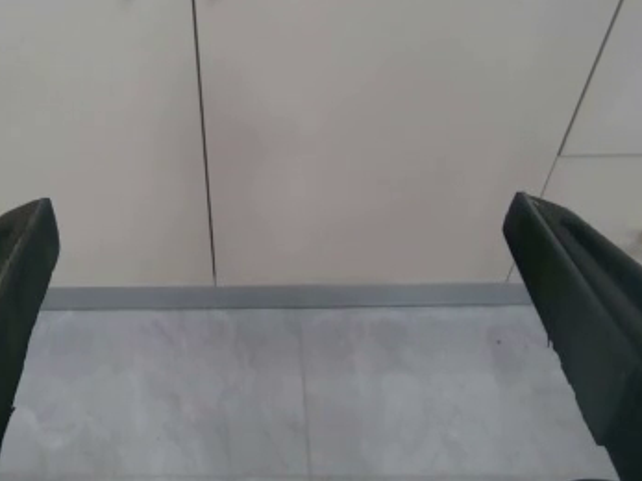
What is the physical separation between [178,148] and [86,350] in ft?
1.321

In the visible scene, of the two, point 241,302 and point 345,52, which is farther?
point 241,302

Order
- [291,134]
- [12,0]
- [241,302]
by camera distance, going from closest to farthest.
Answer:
[12,0]
[291,134]
[241,302]

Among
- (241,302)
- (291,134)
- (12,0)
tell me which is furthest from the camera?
(241,302)

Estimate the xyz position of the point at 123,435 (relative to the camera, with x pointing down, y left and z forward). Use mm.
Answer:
(274, 277, 806)

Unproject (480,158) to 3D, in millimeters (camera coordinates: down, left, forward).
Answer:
(-98, -187, 743)

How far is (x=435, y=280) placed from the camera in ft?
2.955

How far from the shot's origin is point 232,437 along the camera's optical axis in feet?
2.690

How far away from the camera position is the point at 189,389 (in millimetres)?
865

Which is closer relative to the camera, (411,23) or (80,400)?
(411,23)

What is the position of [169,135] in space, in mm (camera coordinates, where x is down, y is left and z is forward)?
(-120, 173, 667)

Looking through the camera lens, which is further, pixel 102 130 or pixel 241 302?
pixel 241 302

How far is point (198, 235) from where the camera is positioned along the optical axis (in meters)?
0.784

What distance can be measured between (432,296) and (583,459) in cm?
30.9

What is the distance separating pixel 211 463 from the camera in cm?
79.2

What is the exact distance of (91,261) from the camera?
0.792 meters

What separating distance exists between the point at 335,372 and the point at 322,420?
82mm

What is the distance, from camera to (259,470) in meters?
0.791

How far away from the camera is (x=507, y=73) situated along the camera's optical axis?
664 mm

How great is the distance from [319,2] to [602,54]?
308 mm

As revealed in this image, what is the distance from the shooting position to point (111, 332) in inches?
36.20

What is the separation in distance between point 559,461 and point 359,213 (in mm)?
432

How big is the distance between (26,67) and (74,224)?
22.5 cm
